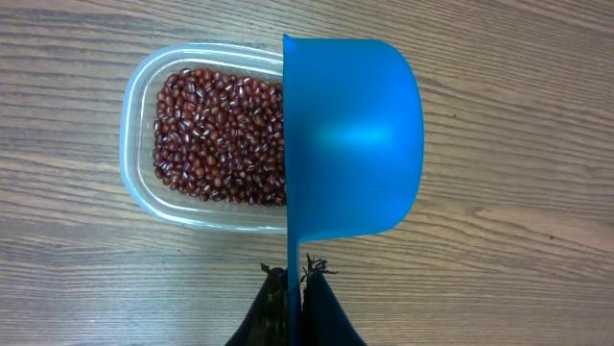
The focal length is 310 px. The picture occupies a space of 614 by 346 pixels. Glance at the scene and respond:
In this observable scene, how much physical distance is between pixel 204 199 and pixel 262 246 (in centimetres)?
9.0

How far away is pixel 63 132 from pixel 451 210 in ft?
1.187

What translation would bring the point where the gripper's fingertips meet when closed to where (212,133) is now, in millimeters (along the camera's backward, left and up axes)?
(-123, 64, 62)

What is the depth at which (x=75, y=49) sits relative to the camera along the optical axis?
236 mm

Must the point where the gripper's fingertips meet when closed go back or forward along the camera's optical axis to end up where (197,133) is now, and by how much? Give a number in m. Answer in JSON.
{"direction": "forward", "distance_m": 0.119}

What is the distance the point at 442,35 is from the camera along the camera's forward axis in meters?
0.292

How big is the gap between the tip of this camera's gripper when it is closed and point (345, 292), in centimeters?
24.3

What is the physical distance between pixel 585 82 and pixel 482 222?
0.614 ft

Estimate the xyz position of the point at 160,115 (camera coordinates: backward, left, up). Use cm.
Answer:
(-21.0, 9.7, 3.8)

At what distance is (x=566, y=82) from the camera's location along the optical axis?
328 millimetres

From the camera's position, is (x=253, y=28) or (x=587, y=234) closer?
(x=253, y=28)

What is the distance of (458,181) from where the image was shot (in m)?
0.322

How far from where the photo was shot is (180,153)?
0.708ft

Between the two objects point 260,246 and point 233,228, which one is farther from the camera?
point 260,246

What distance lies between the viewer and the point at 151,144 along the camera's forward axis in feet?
0.701

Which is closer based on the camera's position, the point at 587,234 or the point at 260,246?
the point at 260,246

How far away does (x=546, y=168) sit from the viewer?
0.341 meters

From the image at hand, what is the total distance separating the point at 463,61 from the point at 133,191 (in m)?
0.307

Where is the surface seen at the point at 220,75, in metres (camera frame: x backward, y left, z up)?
(-0.215, 0.058, 0.066)

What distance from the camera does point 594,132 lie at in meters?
0.346

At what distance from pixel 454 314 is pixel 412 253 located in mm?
99

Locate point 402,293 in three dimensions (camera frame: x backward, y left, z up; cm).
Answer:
(-33.1, -10.5, -13.0)

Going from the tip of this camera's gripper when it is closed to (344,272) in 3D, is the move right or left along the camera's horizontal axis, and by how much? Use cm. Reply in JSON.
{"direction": "right", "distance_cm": 4.1}

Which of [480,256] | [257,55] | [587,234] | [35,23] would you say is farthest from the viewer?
[587,234]

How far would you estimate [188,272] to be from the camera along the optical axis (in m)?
0.282

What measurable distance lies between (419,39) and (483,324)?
1.067 feet

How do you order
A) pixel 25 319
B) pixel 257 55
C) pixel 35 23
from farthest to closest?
pixel 25 319 → pixel 35 23 → pixel 257 55
